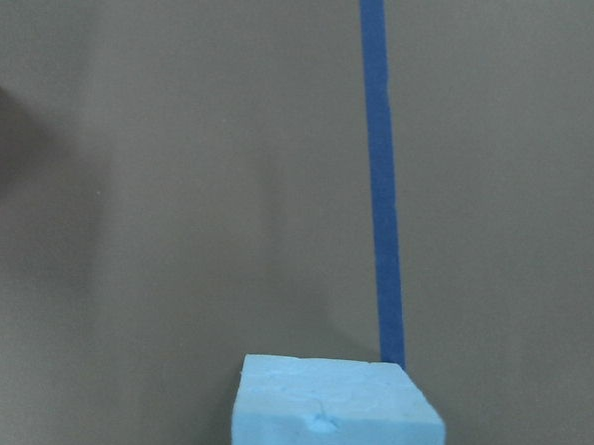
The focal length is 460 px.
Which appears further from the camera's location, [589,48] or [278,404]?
[589,48]

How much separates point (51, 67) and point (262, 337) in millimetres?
135

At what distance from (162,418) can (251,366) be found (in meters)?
0.047

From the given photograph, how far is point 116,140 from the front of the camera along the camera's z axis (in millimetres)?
182

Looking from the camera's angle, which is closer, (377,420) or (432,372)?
(377,420)

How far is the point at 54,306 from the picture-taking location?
18.1 cm

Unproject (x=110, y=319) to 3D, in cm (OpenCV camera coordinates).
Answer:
(-7.3, 3.8, 18.2)

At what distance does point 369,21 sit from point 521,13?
0.203ft

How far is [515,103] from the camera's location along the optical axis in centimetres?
18.9

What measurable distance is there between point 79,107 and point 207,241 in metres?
0.073

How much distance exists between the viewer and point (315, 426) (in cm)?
12.4

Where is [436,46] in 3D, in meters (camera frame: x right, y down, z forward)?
(0.056, -0.071, 0.188)

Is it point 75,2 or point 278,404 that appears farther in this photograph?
point 75,2

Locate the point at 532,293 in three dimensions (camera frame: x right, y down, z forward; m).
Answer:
(0.095, 0.029, 0.189)

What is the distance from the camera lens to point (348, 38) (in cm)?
18.6

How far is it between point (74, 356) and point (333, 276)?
107 mm

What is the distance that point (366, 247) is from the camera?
186 millimetres

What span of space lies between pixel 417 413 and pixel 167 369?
99 millimetres

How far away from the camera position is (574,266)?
0.190 m

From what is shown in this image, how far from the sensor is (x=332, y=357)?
0.610 feet

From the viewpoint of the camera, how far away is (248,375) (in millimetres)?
157
